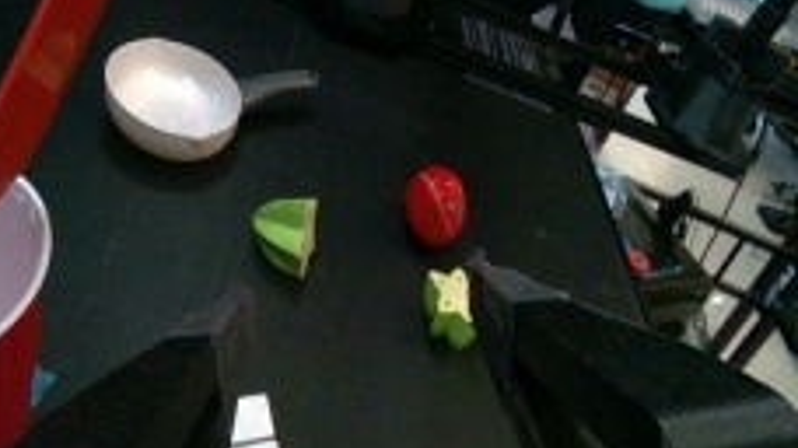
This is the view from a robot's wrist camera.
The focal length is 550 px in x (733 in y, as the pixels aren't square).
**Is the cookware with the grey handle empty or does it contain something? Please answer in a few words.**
It is empty.

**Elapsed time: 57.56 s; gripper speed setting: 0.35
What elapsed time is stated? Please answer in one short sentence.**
The elapsed time is 57.56 s.

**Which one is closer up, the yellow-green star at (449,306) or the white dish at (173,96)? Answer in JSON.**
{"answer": "yellow-green star"}

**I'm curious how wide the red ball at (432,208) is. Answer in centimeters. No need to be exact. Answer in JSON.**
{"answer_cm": 5}

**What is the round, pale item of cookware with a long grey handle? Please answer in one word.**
Pan

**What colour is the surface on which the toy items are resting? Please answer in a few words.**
Black

